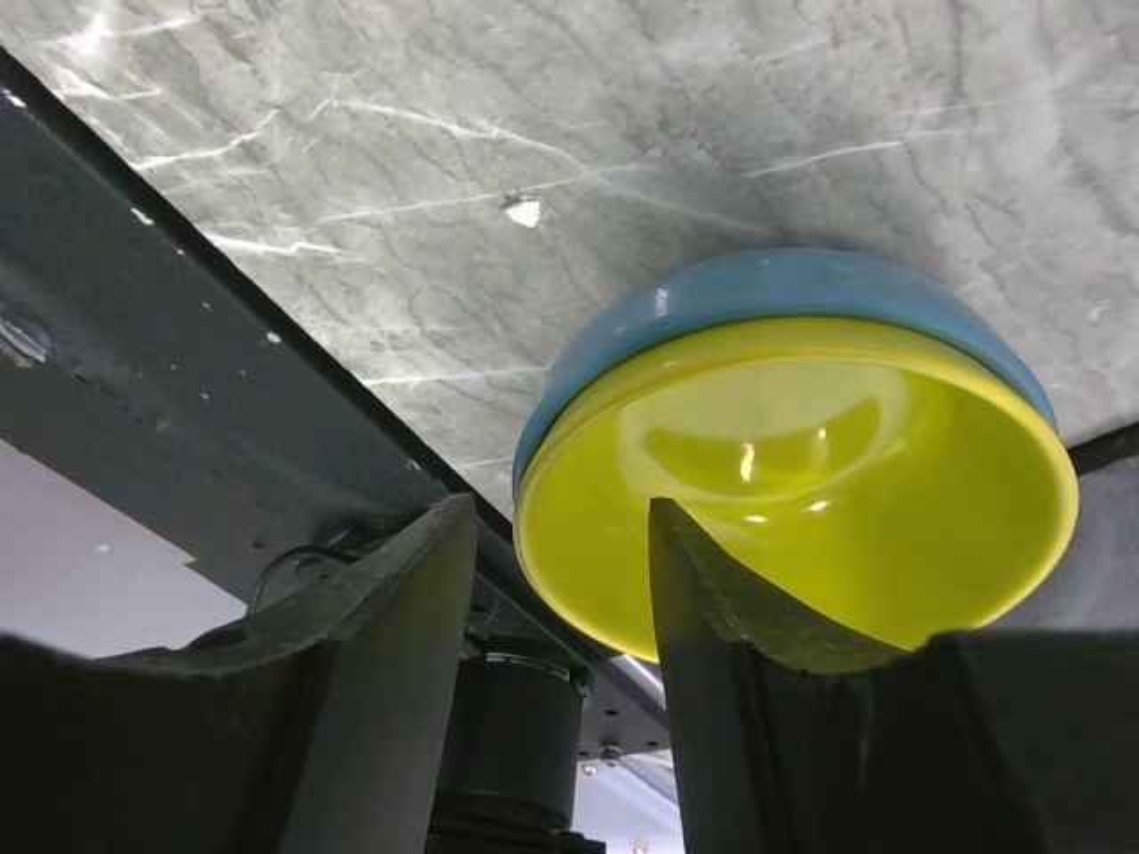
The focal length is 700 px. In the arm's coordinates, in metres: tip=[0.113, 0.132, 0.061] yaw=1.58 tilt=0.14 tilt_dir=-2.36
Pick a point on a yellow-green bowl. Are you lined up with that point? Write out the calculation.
Yellow-green bowl: pixel (801, 483)
Going straight down, the gripper lands at: (559, 500)
Gap right in the picture ~ 0.062 m
Gap up in the picture ~ -0.031 m, after correcting for the viewing angle (in raw pixels, the point is above the landing spot)
Picture right, in the arm's axes = (cos(yaw), sin(yaw)) = (cos(1.58), sin(1.58)) = (-0.009, 1.000)
Picture up, in the arm's axes = (-sin(yaw), cos(yaw)) = (-1.000, -0.009)
Move = gap right * picture right + gap up * picture up = 0.062 * (-0.009, 1.000) + (-0.031) * (-1.000, -0.009) = (0.030, 0.062) m
New position = tip + move = (0.113, 0.132) + (0.030, 0.062) = (0.143, 0.194) m
Length of the move = sqrt(0.030**2 + 0.062**2) = 0.069 m
Lined up (within 0.02 m)? 0.069 >= 0.02, so no
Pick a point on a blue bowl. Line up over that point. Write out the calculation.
Blue bowl: pixel (748, 294)
Going straight down, the gripper lands at: (559, 500)
Gap right in the picture ~ 0.033 m
Gap up in the picture ~ 0.048 m
Picture right, in the arm's axes = (cos(yaw), sin(yaw)) = (cos(1.58), sin(1.58)) = (-0.009, 1.000)
Picture up, in the arm's axes = (-sin(yaw), cos(yaw)) = (-1.000, -0.009)
Move = gap right * picture right + gap up * picture up = 0.033 * (-0.009, 1.000) + 0.048 * (-1.000, -0.009) = (-0.048, 0.033) m
New position = tip + move = (0.113, 0.132) + (-0.048, 0.033) = (0.065, 0.165) m
Length of the move = sqrt((-0.048)**2 + 0.033**2) = 0.058 m
Lined up to begin with (within 0.02 m)? 0.058 >= 0.02, so no
